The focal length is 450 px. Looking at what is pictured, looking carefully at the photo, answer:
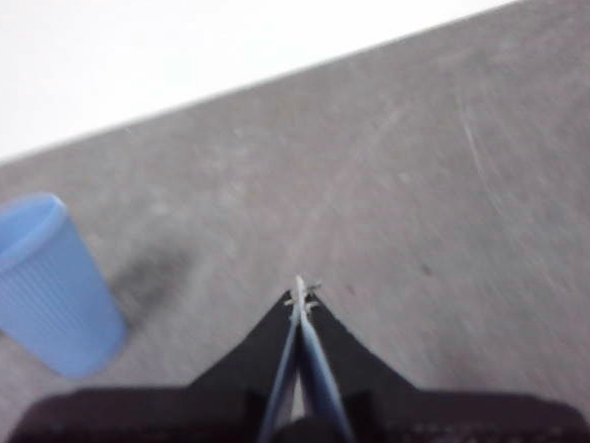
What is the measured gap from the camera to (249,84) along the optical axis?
29.10 inches

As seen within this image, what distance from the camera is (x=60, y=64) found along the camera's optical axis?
0.713 metres

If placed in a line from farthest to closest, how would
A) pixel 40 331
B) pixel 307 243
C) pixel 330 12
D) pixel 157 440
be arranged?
pixel 330 12 → pixel 307 243 → pixel 40 331 → pixel 157 440

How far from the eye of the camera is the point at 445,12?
0.677 meters

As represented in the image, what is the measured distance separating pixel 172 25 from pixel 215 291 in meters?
0.494

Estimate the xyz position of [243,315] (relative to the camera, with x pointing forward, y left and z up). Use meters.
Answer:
(0.324, 0.036, -0.067)

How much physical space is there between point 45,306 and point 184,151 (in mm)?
348

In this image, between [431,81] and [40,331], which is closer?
[40,331]

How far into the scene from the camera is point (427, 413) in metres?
0.055

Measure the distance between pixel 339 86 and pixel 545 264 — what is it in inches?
16.43

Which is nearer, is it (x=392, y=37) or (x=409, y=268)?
(x=409, y=268)

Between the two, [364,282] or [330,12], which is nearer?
[364,282]

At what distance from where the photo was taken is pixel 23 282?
27.3cm

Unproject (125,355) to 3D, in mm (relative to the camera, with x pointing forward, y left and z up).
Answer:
(328, 120, -95)

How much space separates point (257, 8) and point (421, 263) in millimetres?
518

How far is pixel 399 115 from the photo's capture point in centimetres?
49.4

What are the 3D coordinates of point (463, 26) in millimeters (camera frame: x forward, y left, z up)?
(664, -247, 286)

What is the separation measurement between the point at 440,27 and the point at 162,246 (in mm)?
539

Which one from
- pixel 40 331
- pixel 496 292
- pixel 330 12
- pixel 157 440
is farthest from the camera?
pixel 330 12

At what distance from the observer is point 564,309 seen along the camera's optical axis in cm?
24.9

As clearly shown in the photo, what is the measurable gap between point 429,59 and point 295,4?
0.216m

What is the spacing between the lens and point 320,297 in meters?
0.314

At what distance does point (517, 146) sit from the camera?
38.2 cm
